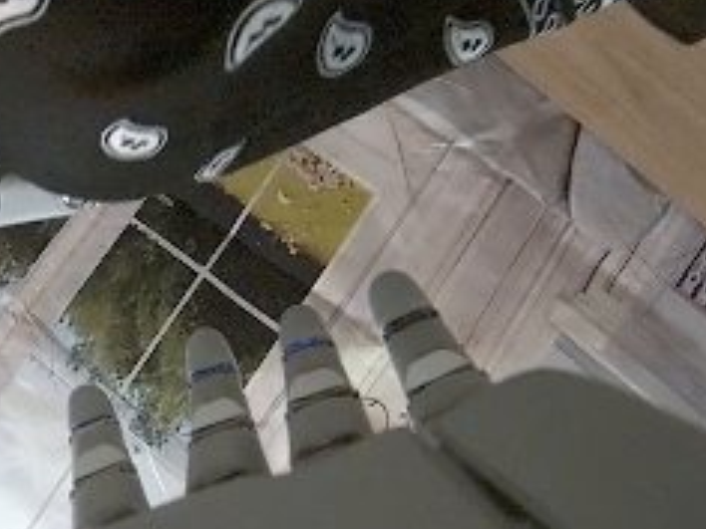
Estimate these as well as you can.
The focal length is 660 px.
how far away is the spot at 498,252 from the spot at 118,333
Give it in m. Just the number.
0.297

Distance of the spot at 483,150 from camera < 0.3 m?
No.

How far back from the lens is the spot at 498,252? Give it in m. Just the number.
0.575

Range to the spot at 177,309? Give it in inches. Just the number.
19.9

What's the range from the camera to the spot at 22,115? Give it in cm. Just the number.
16.4

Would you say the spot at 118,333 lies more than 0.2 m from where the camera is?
Yes.

